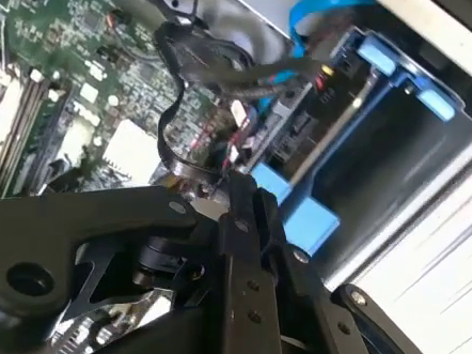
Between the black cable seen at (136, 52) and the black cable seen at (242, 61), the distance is 8.7 cm.
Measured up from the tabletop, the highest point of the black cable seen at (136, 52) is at 2.7 cm.
